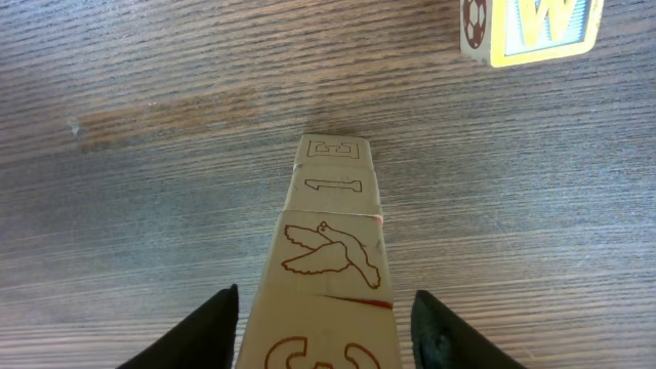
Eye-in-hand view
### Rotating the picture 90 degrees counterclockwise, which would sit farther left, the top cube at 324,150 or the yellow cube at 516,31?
The yellow cube

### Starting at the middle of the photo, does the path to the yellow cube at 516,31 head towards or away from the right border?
Towards

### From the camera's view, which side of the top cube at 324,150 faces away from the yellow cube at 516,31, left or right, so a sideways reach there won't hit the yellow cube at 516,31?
Left

